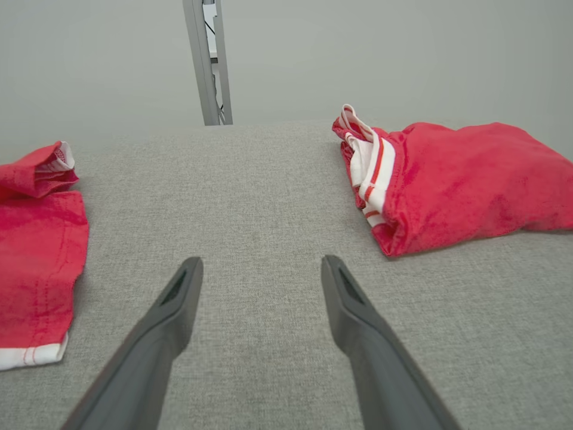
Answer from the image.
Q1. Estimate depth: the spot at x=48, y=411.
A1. The spot at x=48, y=411 sits about 0.120 metres away.

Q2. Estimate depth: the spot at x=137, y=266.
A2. The spot at x=137, y=266 sits about 0.182 metres away.

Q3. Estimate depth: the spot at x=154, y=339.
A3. The spot at x=154, y=339 sits about 0.068 metres away.

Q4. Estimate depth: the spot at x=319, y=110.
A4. The spot at x=319, y=110 sits about 0.676 metres away.

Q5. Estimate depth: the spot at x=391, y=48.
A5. The spot at x=391, y=48 sits about 0.609 metres away.

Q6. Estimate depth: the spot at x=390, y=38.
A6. The spot at x=390, y=38 sits about 0.598 metres away.

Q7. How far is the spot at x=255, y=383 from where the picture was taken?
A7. It's 0.135 metres away.

